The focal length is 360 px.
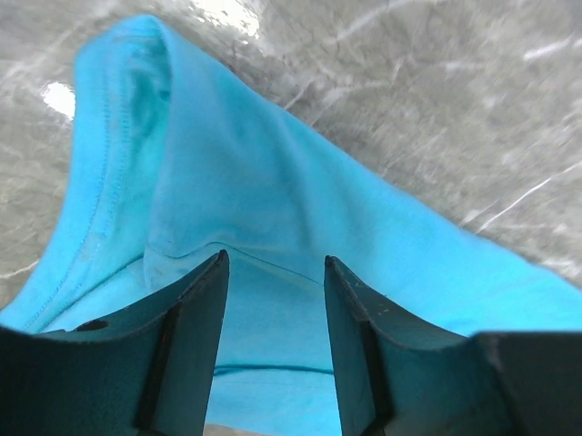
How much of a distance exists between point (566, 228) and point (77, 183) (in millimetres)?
288

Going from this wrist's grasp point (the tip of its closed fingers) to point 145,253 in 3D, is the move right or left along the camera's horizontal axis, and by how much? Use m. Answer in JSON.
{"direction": "left", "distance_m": 0.060}

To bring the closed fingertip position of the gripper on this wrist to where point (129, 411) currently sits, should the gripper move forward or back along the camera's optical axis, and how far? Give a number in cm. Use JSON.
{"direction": "back", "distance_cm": 8.4}

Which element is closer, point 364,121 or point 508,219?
point 364,121

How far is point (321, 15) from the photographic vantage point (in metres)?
0.15

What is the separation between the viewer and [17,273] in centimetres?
17.1

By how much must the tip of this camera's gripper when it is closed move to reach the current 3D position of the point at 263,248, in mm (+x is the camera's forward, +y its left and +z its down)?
(34, 8, -3)

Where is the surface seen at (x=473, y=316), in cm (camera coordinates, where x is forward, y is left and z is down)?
(23.4, -12.2, 6.4)

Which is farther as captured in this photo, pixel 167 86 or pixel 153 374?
pixel 167 86

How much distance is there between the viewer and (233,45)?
0.492 feet

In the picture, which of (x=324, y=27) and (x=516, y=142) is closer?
(x=324, y=27)

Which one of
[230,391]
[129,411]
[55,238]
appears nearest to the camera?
[129,411]

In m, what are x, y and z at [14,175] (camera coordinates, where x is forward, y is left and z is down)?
(0.153, 0.120, -0.019)

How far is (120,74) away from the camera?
13.5cm

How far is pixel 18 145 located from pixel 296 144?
11.8cm

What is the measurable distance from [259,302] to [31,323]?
0.12 meters

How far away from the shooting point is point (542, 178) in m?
0.21

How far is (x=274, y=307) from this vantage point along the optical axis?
20.1 cm

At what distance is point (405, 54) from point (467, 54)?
0.03 meters

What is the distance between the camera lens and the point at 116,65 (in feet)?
0.44

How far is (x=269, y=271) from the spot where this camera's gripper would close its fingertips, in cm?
4.4

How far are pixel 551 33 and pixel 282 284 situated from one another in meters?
0.19

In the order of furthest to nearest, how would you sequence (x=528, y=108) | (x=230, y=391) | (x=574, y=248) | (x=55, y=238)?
(x=574, y=248) > (x=230, y=391) > (x=528, y=108) > (x=55, y=238)

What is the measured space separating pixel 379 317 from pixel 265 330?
0.439 feet

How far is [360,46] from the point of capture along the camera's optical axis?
16.1 centimetres

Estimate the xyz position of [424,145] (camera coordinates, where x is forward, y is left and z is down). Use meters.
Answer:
(0.188, -0.071, -0.039)

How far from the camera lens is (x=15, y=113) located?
0.14m
